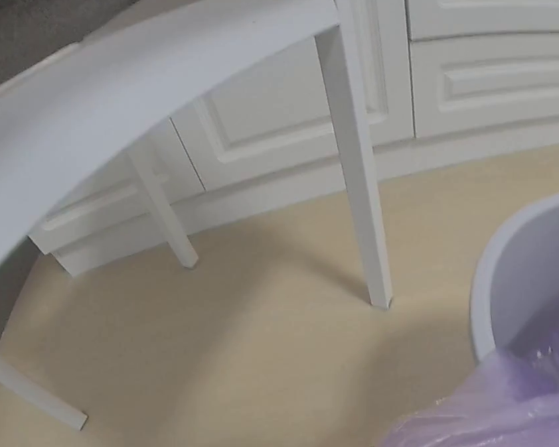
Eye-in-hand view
Question: Which one is closer up, the spot at [192, 436] or the spot at [246, 304]?
Answer: the spot at [192, 436]

Question: Quick one: depth of the spot at [153, 427]?
Answer: 41.6 cm

Question: Camera-to-spot at [279, 255] range?
Answer: 59.6 cm

